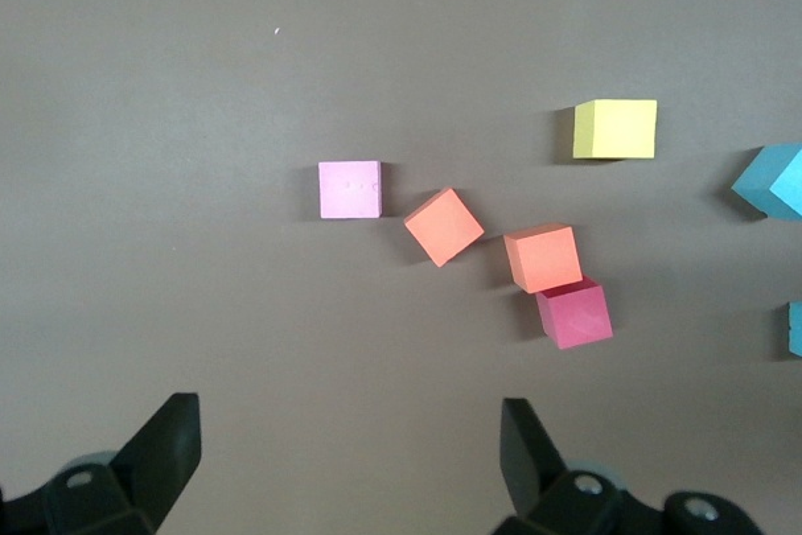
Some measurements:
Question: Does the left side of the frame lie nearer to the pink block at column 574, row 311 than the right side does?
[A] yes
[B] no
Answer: [B] no

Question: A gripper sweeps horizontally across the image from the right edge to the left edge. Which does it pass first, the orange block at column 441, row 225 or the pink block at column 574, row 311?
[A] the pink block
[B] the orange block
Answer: [A] the pink block

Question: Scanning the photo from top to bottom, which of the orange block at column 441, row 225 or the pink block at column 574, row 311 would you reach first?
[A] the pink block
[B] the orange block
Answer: [B] the orange block

